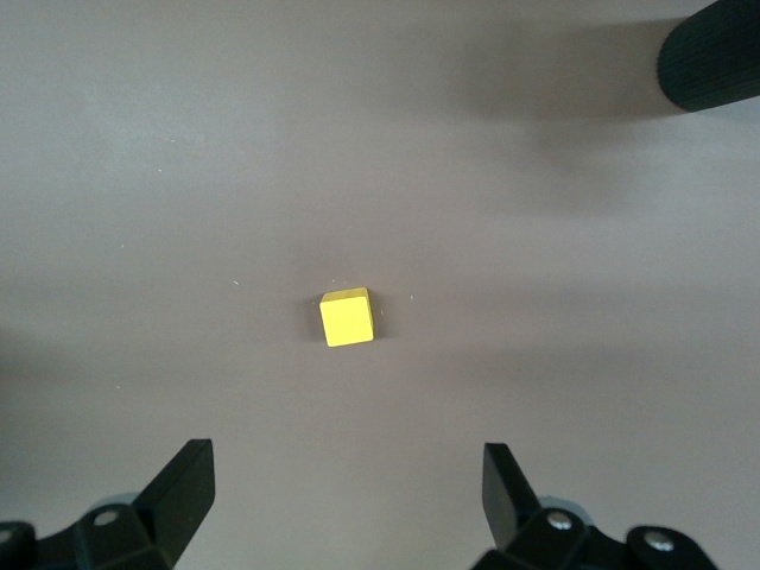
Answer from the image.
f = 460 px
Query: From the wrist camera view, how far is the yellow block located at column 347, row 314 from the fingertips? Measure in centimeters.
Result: Distance is 31.9 cm.
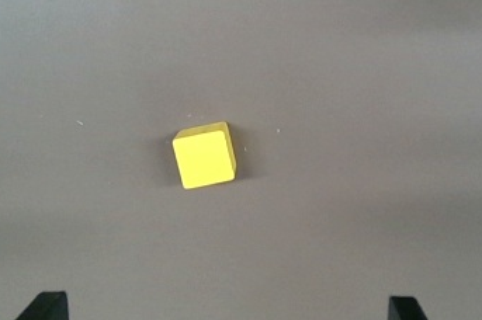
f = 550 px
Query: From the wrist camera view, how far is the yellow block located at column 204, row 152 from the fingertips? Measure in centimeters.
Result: Distance is 34.7 cm.
